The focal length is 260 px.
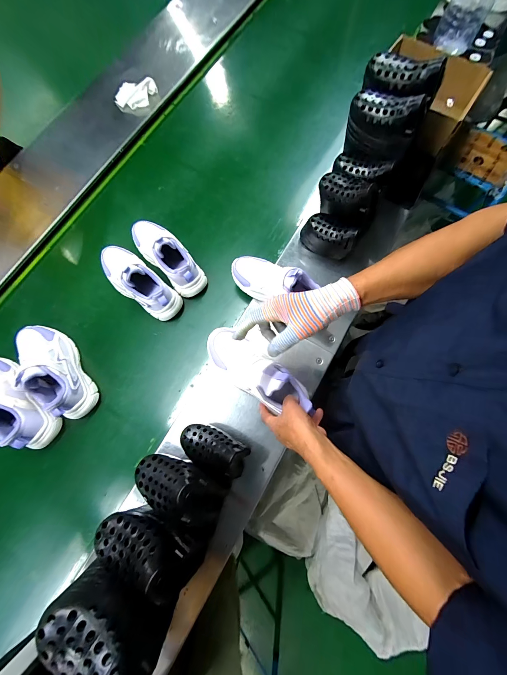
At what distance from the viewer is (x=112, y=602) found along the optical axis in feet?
1.129

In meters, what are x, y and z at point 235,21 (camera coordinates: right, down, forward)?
(-0.061, -1.114, 0.922)

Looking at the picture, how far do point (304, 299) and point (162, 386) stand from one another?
42.3 cm

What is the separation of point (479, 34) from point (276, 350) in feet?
3.578

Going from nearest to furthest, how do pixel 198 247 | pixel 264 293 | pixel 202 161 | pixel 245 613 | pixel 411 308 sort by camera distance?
pixel 411 308, pixel 264 293, pixel 198 247, pixel 202 161, pixel 245 613

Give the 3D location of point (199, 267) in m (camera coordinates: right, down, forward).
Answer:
(-0.138, -0.179, 0.674)

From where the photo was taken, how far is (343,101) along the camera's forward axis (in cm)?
85.0

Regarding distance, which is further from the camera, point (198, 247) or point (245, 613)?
point (245, 613)

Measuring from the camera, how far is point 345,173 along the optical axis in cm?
57.6

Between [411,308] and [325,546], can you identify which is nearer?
[411,308]

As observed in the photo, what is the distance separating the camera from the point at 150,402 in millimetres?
621

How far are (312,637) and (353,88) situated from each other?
89.43 inches

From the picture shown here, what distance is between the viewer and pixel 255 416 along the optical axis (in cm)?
57.8

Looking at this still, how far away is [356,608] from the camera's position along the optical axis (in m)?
0.897

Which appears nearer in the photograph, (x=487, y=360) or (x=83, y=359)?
(x=487, y=360)

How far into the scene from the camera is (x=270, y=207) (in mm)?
762

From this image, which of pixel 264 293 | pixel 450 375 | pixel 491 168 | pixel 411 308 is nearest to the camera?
pixel 450 375

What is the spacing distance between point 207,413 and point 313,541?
2.826ft

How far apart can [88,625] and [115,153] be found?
1023 mm

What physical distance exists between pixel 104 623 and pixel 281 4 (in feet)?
5.406

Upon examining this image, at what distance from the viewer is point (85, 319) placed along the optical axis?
66.3 cm

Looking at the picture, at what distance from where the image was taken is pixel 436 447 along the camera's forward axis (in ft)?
0.735

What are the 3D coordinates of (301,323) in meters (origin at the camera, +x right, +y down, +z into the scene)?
(0.068, -0.019, 0.366)
